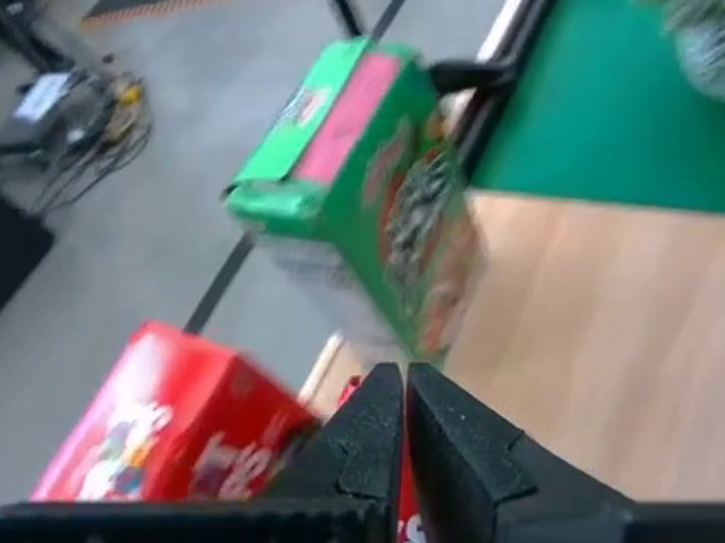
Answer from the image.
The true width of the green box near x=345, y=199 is 7.9 cm.
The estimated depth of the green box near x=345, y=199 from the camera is 16.8 cm.
